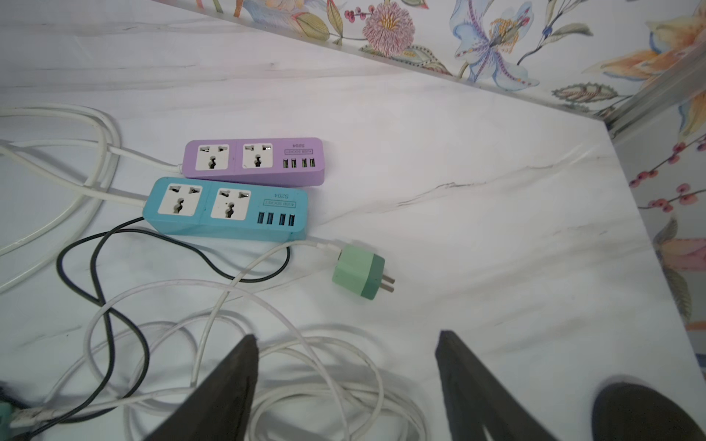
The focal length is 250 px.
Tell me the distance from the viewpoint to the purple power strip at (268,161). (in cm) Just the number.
29
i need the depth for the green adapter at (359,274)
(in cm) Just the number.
25
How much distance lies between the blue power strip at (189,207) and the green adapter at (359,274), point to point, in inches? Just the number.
7
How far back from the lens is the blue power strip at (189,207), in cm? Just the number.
25
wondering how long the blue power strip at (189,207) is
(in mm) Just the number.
160
